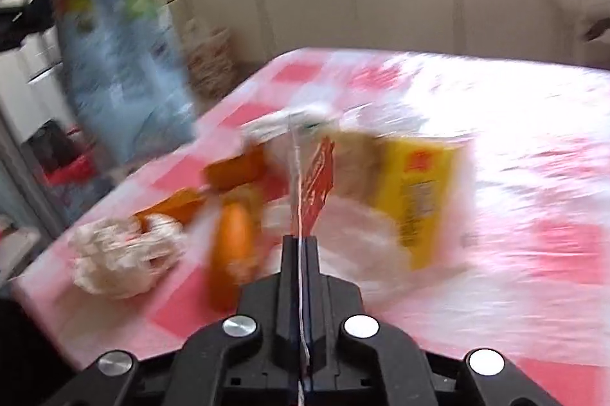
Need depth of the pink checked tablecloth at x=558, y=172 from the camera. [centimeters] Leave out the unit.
27.2
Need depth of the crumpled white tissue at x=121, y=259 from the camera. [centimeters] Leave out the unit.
23.3
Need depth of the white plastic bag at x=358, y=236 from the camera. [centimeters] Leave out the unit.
23.1
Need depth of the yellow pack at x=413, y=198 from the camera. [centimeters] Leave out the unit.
23.9
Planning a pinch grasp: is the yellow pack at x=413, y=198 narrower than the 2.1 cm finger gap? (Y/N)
N
